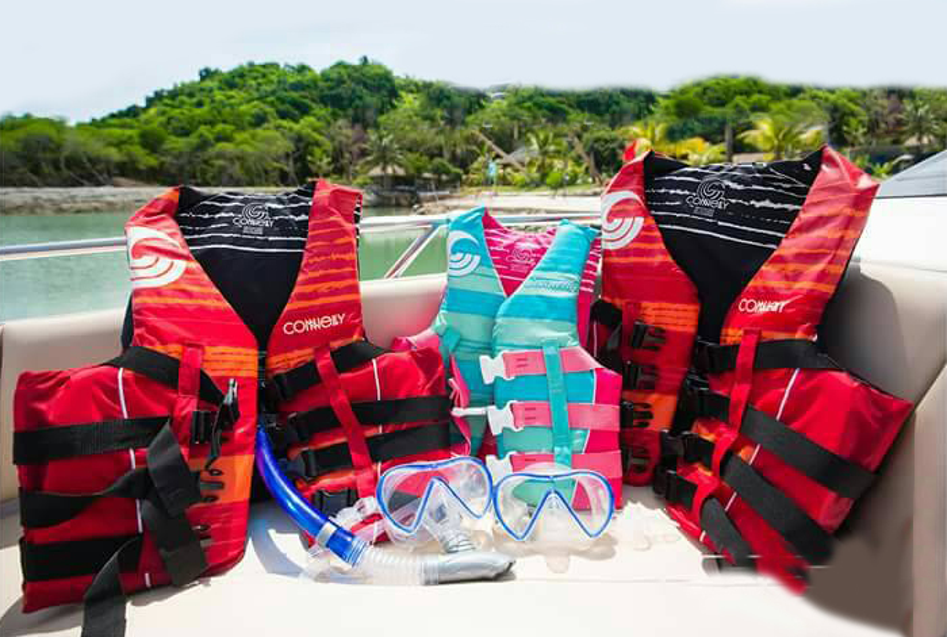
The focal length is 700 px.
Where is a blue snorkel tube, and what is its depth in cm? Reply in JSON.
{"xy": [364, 551], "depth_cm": 80.6}
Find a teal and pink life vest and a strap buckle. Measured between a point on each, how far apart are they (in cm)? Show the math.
Teal and pink life vest: at (528, 344), depth ≈ 102.8 cm
Strap buckle: at (493, 417), depth ≈ 101.4 cm
Gap across the image ≈ 11.8 cm
Depth gap = 102.8 − 101.4 = 1.4 cm
Straight-line distance = √(gap across the image² + depth gap²) = √(11.8² + 1.4²) = 11.9 cm
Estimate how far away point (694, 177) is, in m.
1.052
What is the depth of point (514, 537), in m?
0.863
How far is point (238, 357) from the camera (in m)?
0.900
